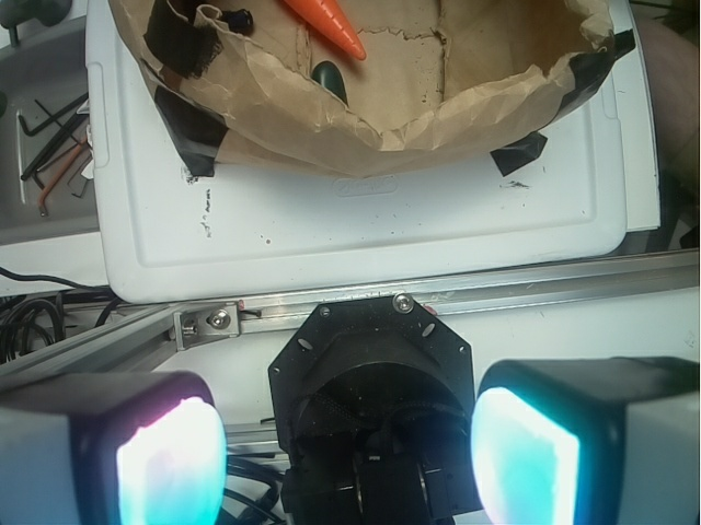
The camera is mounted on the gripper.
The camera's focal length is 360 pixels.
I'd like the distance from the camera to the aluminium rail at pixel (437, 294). About 29.5 centimeters
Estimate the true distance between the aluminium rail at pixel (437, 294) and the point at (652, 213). About 21.4 centimeters
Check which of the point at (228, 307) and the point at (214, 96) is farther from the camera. The point at (228, 307)
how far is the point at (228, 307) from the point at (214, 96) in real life About 17.2 centimeters
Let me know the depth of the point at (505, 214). About 29.7 centimeters
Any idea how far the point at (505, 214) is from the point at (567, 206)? About 5.7 centimeters
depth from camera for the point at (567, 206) About 29.8 centimeters
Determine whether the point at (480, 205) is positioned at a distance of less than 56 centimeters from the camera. Yes
